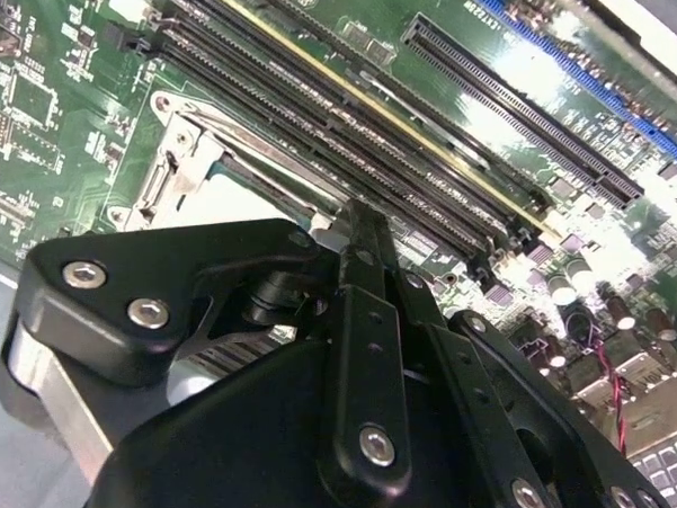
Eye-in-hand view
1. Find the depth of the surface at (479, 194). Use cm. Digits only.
15.6
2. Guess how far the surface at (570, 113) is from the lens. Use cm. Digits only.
14.2
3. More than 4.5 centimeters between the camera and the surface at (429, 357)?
Yes.
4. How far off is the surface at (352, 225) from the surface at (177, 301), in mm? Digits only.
77
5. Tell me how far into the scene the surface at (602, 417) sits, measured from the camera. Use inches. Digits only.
7.1
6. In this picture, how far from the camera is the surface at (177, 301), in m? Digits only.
0.075
